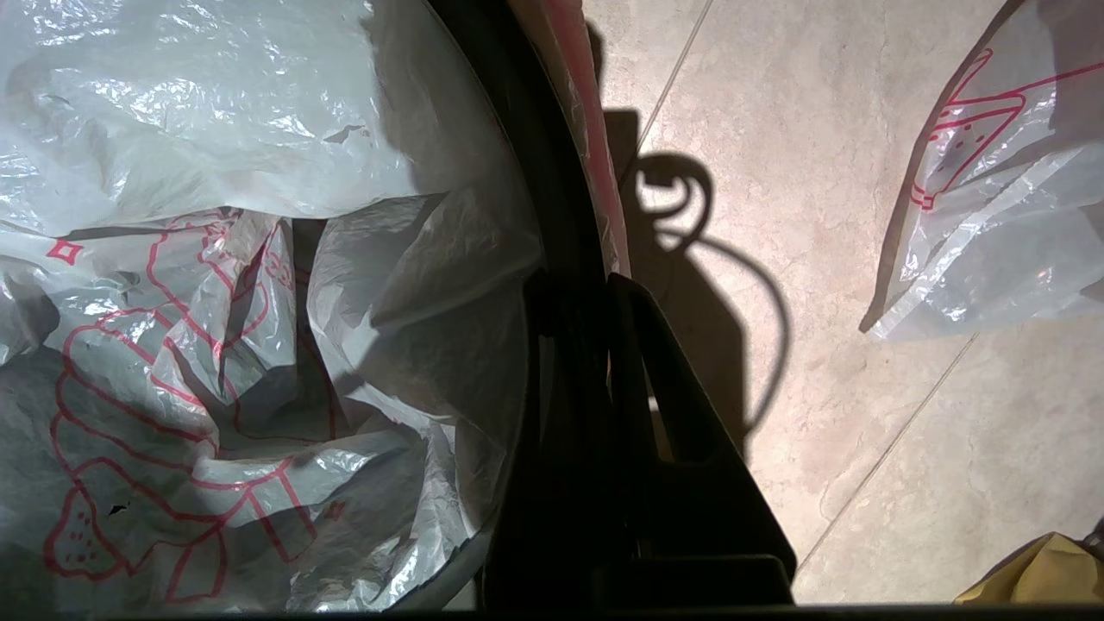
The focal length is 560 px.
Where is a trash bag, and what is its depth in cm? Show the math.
Pixel: (998, 266)
Endpoints: (987, 41), (987, 329)
Apparent span = 329 - 41 = 288 px
Actual span: about 18.6 cm
Distance from the camera = focal length * actual span / apparent span = 560 * 18.6 / 288 = 36.2 cm
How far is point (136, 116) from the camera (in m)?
0.14
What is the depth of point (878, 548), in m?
0.49
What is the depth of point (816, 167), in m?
0.39
